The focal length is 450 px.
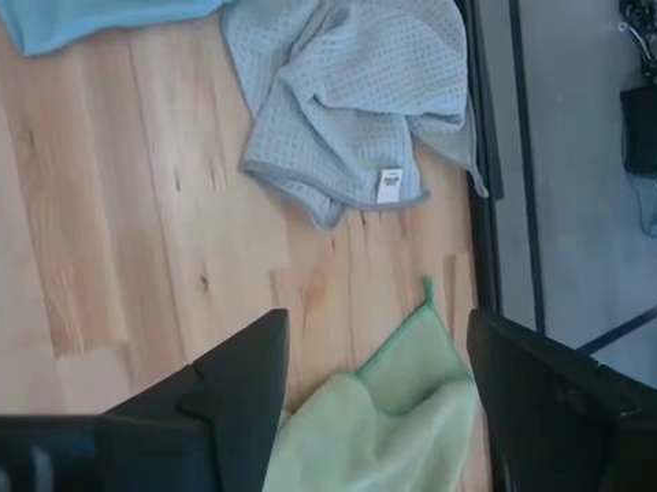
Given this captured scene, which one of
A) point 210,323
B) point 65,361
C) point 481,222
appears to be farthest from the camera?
point 481,222

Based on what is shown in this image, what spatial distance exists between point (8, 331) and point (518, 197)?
188.8cm

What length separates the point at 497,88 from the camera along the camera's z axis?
5.839 feet

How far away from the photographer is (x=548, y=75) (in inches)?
77.14

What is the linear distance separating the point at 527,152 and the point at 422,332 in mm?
1702

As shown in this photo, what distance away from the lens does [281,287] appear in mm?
368

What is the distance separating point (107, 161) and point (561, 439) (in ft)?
1.004

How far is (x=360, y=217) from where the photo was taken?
0.409m

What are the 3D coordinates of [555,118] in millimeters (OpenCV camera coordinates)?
(1028, -580, 1990)

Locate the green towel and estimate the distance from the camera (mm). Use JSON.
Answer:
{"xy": [370, 416], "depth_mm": 392}

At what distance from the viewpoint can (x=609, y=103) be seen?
2246 mm

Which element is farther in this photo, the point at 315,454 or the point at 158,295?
the point at 315,454

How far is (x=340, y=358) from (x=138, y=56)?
28.7cm

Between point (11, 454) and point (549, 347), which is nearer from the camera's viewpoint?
point (11, 454)

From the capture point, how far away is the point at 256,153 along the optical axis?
34.1 centimetres

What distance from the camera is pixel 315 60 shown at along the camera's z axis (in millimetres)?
350

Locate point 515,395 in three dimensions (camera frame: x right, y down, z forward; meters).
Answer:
(0.035, 0.028, 0.083)

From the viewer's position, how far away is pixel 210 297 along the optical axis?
0.337 meters
